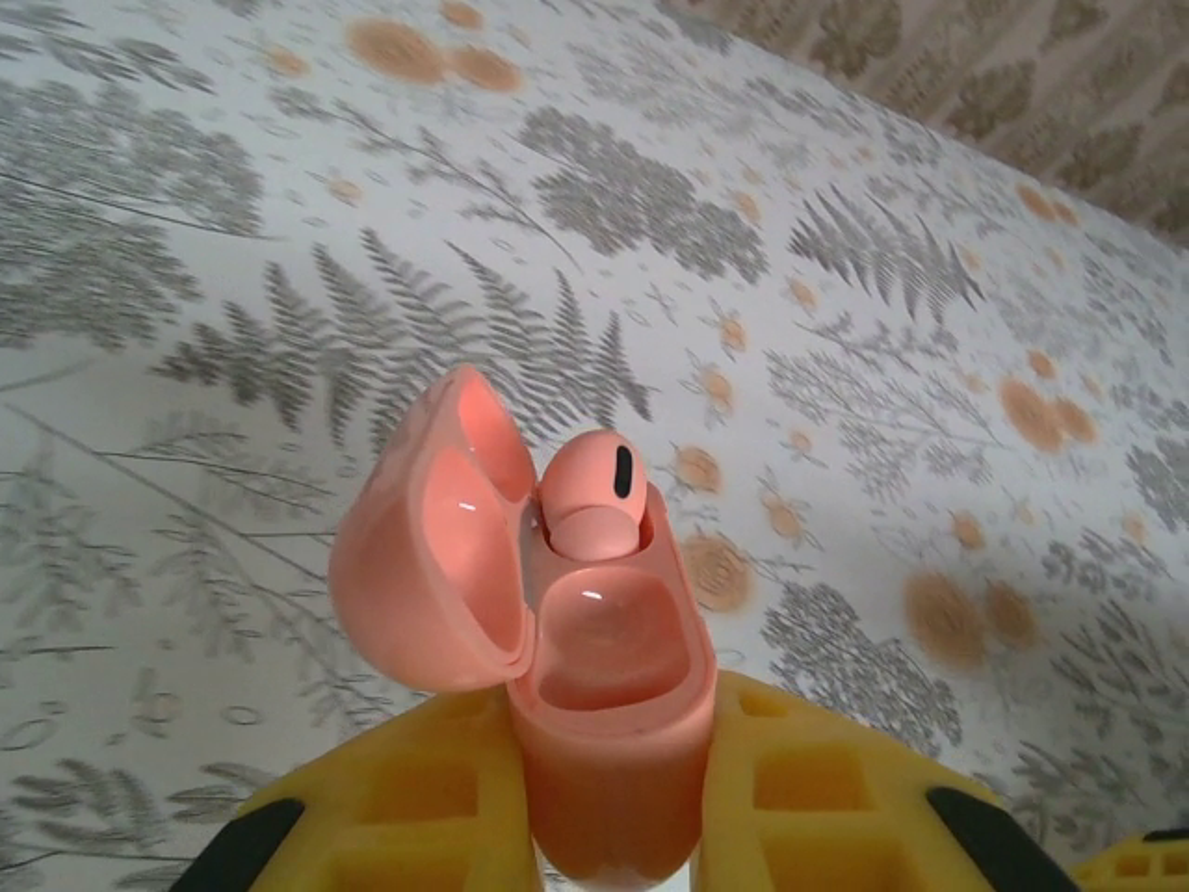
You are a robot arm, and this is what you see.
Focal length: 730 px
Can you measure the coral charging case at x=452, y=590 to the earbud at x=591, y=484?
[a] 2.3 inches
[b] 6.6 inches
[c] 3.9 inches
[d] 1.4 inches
[d]
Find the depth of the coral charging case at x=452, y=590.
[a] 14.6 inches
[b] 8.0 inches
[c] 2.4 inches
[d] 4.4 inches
[c]
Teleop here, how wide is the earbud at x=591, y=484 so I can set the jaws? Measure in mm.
14 millimeters.
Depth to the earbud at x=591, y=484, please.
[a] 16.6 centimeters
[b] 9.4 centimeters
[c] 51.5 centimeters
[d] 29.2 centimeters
[b]
